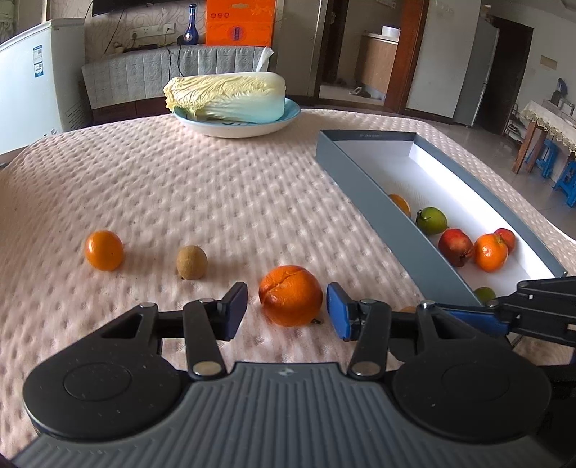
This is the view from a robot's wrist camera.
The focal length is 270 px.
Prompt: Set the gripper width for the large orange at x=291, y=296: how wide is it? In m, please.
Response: Around 0.036m, I'd say.

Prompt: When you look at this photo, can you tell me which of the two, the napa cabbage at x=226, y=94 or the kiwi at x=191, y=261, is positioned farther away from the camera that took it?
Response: My answer is the napa cabbage.

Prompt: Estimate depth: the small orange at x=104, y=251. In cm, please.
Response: The camera is 16.4cm from the small orange at x=104, y=251.

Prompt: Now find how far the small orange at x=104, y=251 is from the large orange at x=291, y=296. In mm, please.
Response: About 139mm, straight-line.

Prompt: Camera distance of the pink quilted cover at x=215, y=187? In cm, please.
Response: Around 27.1cm.

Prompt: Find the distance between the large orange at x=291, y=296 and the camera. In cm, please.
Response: 13.9cm from the camera.

